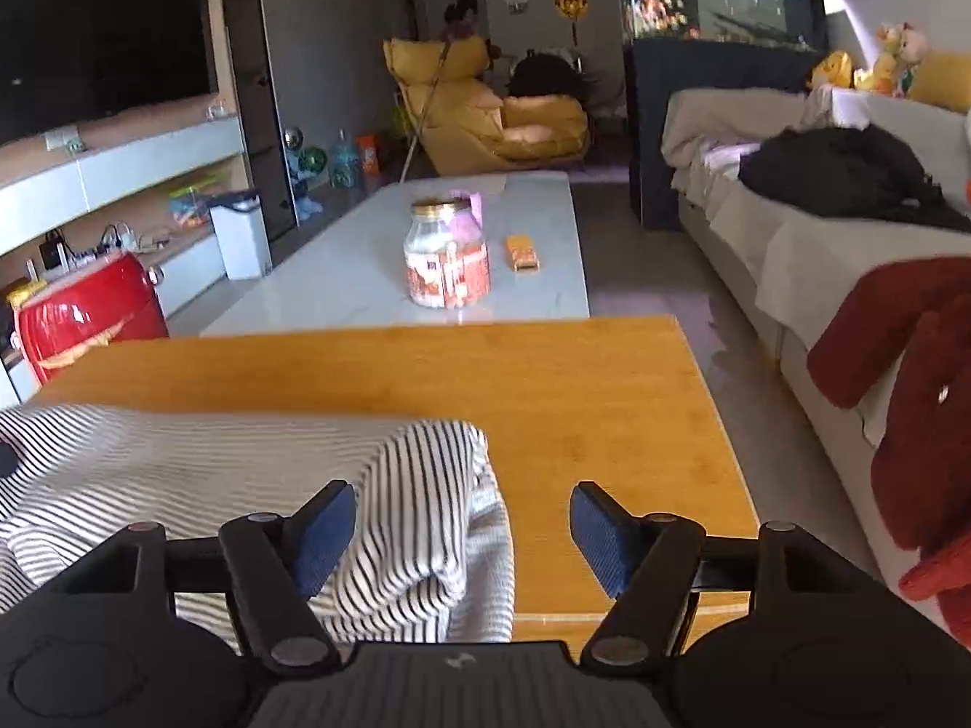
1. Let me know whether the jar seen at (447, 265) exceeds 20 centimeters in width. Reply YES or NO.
NO.
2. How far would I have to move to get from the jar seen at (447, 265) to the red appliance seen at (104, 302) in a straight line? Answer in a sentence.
It's about 52.3 centimeters.
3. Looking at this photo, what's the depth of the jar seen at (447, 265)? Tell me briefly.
About 73.6 centimeters.
